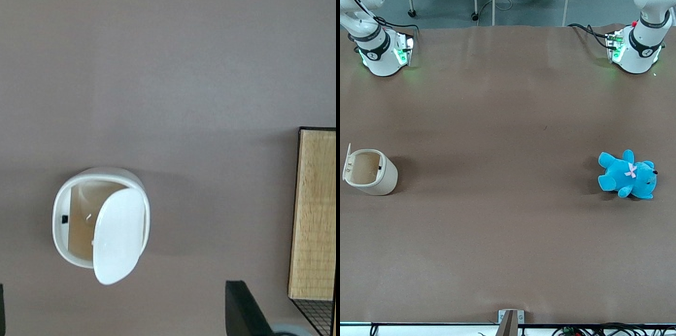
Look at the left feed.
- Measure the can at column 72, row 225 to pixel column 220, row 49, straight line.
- Straight line: 0.371 m.
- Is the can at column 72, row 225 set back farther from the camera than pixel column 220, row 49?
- No.
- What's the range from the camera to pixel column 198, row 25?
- 0.617 m or so.
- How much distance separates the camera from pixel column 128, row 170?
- Maybe 0.639 m.
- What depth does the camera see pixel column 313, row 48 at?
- Around 0.633 m.
